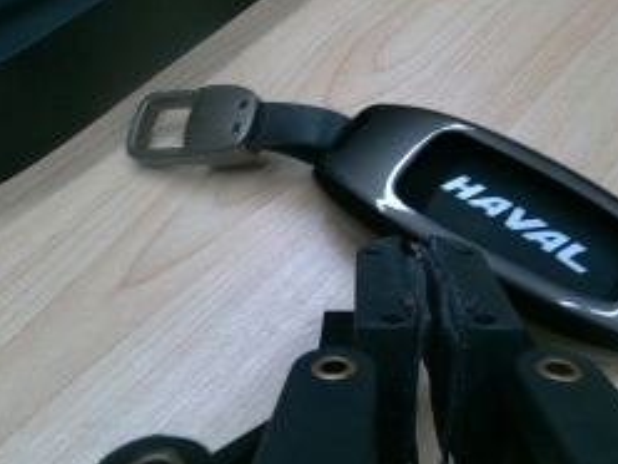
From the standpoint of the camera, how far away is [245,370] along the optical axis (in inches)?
4.78

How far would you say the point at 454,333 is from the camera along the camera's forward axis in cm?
7.4

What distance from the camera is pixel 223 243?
14.1 cm

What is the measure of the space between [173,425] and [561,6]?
171 millimetres

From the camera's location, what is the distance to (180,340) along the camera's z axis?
128 mm

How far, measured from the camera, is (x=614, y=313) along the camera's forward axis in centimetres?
10.5

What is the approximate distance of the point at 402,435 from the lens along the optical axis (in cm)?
7.5

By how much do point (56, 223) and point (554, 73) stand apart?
0.148 meters

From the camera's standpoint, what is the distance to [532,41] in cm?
16.6

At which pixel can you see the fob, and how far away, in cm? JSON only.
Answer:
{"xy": [512, 223], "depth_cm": 11.5}

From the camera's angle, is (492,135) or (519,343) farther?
(492,135)

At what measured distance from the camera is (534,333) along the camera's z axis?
0.325ft

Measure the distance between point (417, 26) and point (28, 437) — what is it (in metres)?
0.158

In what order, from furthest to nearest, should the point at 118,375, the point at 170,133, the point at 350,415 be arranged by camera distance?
the point at 170,133 > the point at 118,375 > the point at 350,415

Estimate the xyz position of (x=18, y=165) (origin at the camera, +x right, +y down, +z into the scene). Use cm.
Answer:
(-8.2, -1.9, 16.3)

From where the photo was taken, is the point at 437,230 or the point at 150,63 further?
the point at 150,63

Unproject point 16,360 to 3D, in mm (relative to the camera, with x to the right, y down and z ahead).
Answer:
(-68, 30, 131)

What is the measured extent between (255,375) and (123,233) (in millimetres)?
55
